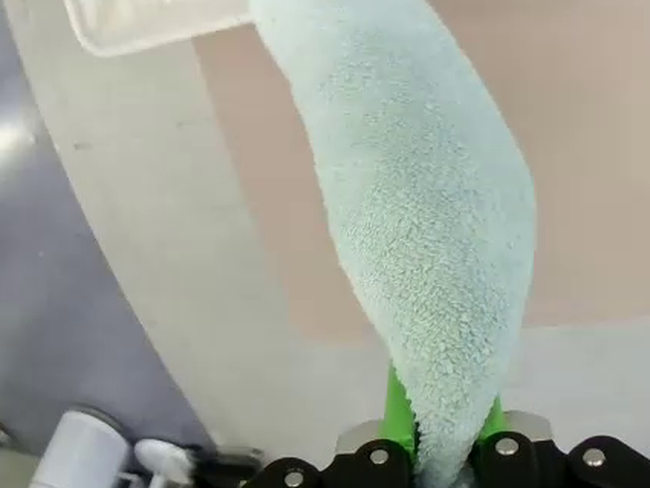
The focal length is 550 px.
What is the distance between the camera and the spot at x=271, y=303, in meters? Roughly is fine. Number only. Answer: 1.94
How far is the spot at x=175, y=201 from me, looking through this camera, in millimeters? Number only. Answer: 1752
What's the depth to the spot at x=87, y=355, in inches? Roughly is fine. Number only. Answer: 95
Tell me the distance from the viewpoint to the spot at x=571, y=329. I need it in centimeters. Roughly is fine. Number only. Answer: 179
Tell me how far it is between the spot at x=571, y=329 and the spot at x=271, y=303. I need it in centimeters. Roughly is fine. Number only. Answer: 106
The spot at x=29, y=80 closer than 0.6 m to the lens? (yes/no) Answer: No.
